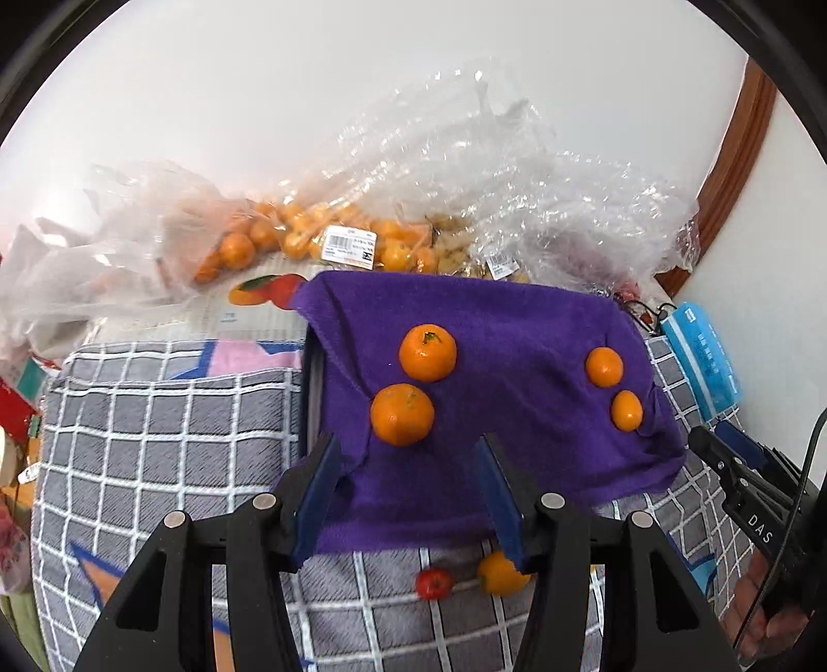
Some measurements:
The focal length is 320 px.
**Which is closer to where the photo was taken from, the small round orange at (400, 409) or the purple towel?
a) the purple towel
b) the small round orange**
b

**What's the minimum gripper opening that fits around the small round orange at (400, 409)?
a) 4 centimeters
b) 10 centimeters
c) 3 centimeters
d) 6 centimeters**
a

